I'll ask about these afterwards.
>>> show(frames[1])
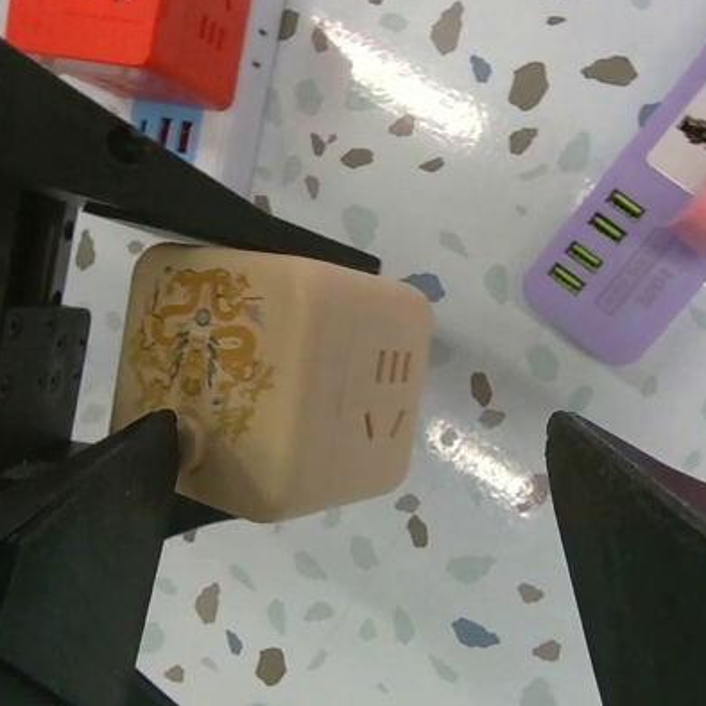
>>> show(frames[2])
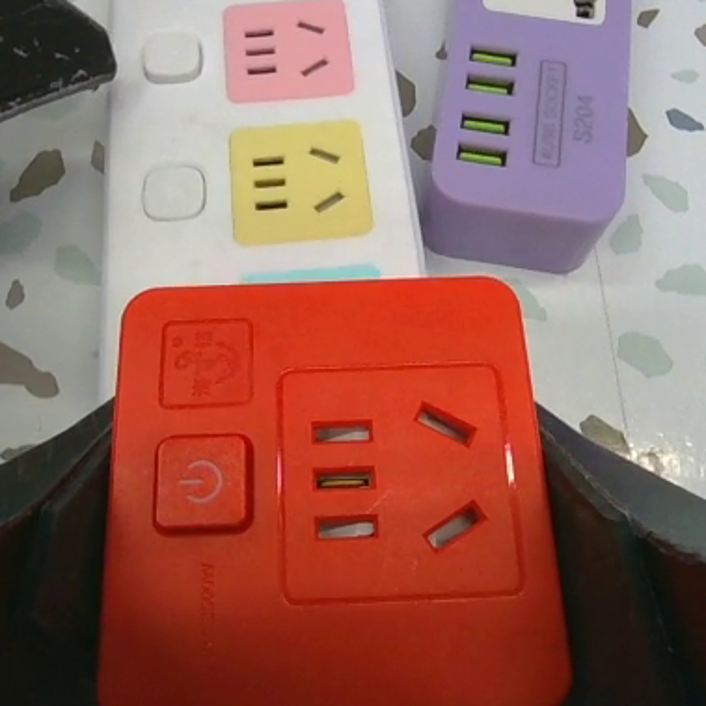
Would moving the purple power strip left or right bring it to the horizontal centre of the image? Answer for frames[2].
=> left
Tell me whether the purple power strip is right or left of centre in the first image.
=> right
